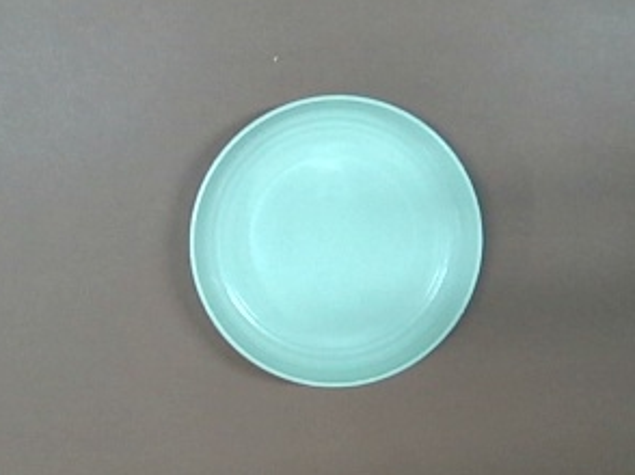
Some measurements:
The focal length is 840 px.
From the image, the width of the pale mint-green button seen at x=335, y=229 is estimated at 18.2 centimeters.
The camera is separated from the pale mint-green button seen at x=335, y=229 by 54.0 centimeters.
